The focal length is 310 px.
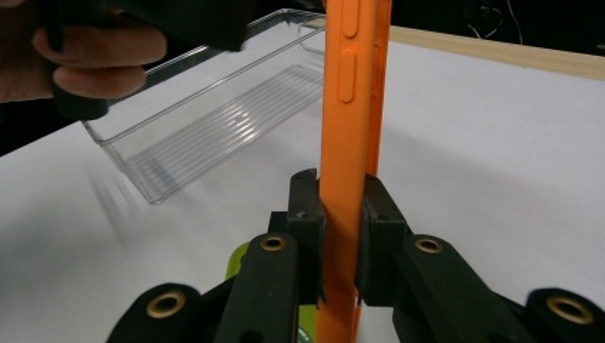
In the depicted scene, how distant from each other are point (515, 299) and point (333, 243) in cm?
14.8

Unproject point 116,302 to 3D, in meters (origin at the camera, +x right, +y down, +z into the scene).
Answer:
(-0.130, 0.091, 0.215)

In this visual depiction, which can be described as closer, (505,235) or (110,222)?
(505,235)

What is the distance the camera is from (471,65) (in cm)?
34.5

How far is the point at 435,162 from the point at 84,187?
1.113 feet

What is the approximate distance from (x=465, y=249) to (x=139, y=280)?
225mm

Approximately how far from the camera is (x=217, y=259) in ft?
0.734

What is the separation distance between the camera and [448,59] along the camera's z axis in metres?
0.362

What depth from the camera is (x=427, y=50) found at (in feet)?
1.270

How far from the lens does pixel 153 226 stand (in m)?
0.260

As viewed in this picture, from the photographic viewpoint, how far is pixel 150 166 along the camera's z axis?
0.316 metres

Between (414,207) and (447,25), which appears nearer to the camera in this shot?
(414,207)

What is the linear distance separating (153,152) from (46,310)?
16.6 centimetres

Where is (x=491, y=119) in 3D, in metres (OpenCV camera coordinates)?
(0.169, -0.047, 0.276)

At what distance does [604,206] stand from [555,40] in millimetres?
1403

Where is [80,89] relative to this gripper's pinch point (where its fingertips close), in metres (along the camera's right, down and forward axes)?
(-0.110, -0.044, 0.029)

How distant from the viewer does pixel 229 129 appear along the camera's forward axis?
34.2 cm

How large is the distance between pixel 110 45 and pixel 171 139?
0.221m

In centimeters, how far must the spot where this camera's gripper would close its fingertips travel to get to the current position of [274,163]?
18.0

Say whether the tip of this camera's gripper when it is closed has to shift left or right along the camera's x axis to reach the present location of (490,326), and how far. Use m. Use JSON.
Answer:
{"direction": "right", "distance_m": 0.019}

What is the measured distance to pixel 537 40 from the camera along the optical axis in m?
1.323

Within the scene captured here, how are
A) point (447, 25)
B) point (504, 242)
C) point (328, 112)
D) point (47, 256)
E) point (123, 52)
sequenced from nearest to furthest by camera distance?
1. point (328, 112)
2. point (123, 52)
3. point (504, 242)
4. point (47, 256)
5. point (447, 25)

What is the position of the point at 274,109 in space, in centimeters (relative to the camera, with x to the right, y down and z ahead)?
(-3.2, -7.1, 35.6)

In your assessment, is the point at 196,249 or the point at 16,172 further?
the point at 16,172

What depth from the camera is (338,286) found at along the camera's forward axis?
84 millimetres

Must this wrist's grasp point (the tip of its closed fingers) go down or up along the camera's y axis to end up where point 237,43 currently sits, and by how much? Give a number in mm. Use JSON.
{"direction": "up", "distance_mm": 36}

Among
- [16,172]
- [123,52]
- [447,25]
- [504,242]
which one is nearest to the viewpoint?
[123,52]
